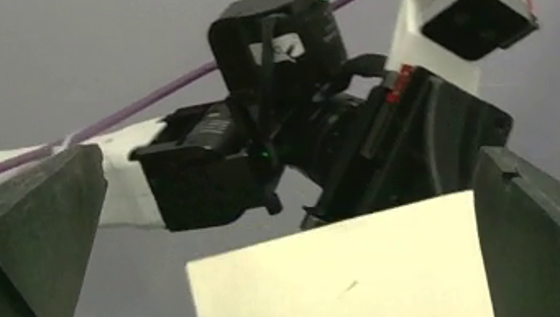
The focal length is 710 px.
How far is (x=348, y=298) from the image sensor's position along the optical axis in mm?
287

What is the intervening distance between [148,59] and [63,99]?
10.7cm

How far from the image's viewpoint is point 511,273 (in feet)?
0.395

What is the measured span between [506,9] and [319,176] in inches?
5.20

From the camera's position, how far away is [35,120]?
2.703 ft

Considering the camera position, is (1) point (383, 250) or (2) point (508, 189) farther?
(1) point (383, 250)

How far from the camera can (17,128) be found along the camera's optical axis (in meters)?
0.826

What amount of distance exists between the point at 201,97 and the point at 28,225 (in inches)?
28.16

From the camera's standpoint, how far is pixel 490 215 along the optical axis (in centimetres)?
13.3

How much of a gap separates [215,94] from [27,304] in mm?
719

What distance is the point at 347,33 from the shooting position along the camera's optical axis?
0.811 metres

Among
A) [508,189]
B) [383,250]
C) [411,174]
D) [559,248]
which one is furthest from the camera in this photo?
[411,174]

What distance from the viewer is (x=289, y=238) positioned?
11.52 inches

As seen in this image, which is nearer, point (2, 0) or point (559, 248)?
point (559, 248)

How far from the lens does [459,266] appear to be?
0.947 ft

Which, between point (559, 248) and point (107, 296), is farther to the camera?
point (107, 296)

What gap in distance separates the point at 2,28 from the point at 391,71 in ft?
1.857

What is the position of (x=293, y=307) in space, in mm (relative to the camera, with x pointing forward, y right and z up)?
(286, 6, -57)

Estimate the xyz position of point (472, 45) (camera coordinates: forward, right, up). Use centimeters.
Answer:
(35.0, 9.7, 5.7)

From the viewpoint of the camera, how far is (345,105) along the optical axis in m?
0.389

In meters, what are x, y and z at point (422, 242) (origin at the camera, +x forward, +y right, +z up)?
(0.293, 0.059, -0.034)

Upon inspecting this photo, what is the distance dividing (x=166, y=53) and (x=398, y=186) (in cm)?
51.8

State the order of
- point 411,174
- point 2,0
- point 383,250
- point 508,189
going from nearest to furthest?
point 508,189 → point 383,250 → point 411,174 → point 2,0
